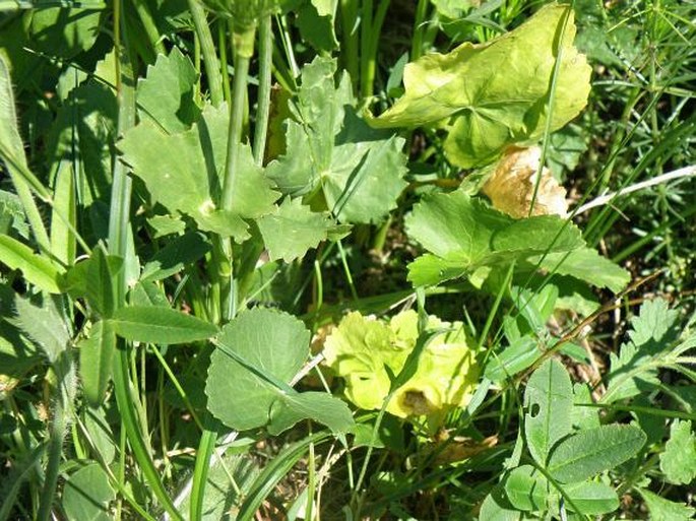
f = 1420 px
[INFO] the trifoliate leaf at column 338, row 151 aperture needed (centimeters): 6.6
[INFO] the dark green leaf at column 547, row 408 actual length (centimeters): 3.8
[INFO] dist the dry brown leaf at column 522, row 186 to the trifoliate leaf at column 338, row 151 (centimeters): 8.2
